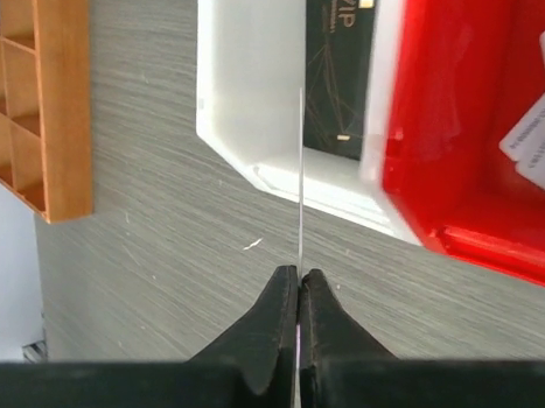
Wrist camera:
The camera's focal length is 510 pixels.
Question: Please estimate how far the red bin at column 449, row 104 lies from the thin credit card at column 300, row 161. Answer in m. Reply in plain English.
Answer: Roughly 0.114 meters in a straight line.

Question: Please estimate how far pixel column 491, row 366 lies from the white bin at column 226, row 70. Answer in m. Reply in plain English.
Answer: Roughly 0.252 meters in a straight line.

Question: Please estimate how far pixel column 160, row 251 lies from pixel column 212, row 50. Answer in m. Reply in plain English.
Answer: Roughly 0.265 meters in a straight line.

Question: Please estimate how far pixel column 533, row 141 lies from pixel column 355, row 278. Answer in m. Reply in plain English.
Answer: Roughly 0.140 meters in a straight line.

Question: Please estimate how far pixel column 369, row 268 lies from pixel column 254, row 225. Answer in m. Reply in plain English.
Answer: Roughly 0.104 meters in a straight line.

Question: in the picture how much farther away the white bin at column 226, row 70 is than pixel column 491, row 366
Answer in m. Reply in plain English.
Answer: by 0.236 meters

Question: Estimate the camera's range to pixel column 212, row 50. Answer in m. Reply in plain English.
Answer: Roughly 0.260 meters.

Question: For this photo, is pixel column 533, row 141 or the thin credit card at column 300, row 161 closer to the camera? Reply in plain English.
Answer: Closer: pixel column 533, row 141

